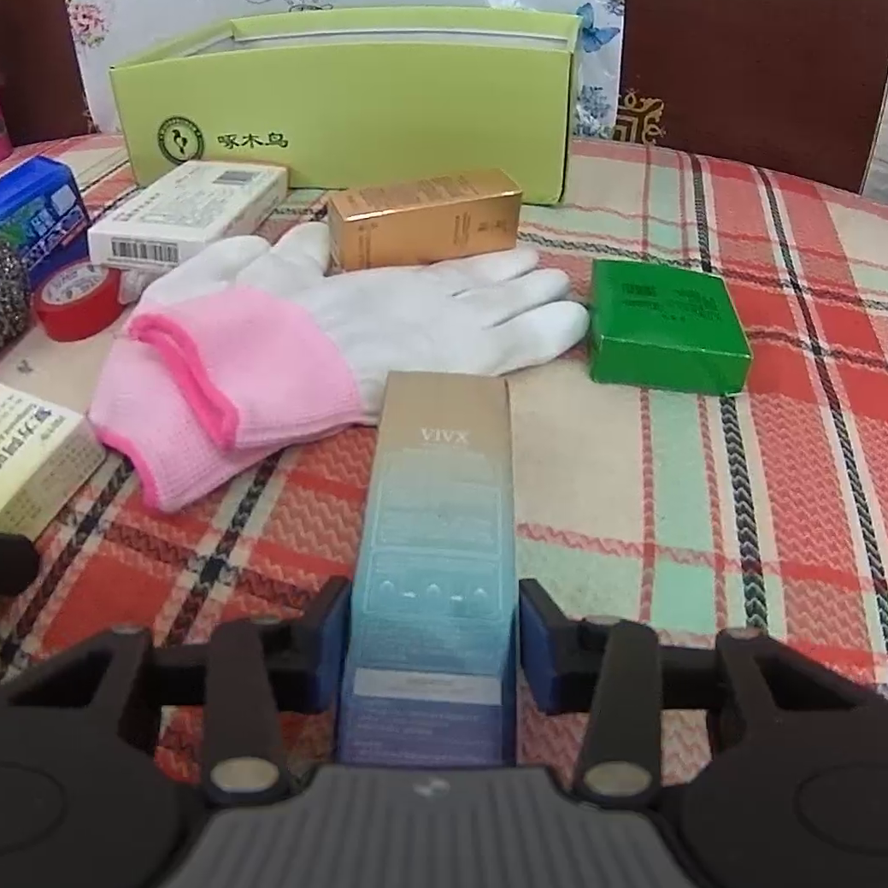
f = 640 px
How far does the gold box at x=454, y=214 sit from the white fabric glove at x=264, y=368? Give it in centimetres. A rough figure will do.
11 centimetres

Find the true width of the gold box. Give it in centimetres. A rough figure will do.
4 centimetres

Which is at less depth: the gold box or the white fabric glove at x=264, y=368?
the white fabric glove

